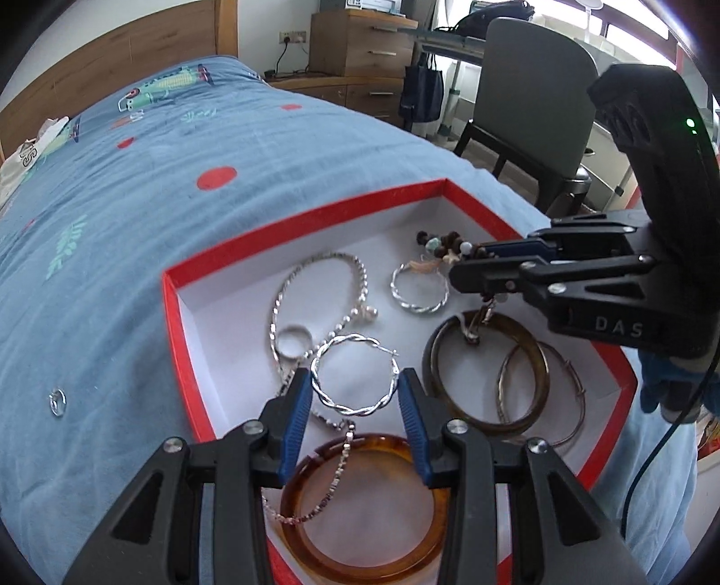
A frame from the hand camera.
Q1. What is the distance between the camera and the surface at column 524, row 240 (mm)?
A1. 131 millimeters.

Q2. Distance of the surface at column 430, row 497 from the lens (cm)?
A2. 10.2 centimeters.

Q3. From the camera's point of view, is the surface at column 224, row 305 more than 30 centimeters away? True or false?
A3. False.

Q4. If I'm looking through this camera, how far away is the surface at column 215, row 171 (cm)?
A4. 24.6 centimeters.

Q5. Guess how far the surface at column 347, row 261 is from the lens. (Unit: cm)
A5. 18.0 centimeters.

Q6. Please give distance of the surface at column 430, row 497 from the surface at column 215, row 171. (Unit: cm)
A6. 33.1 centimeters.

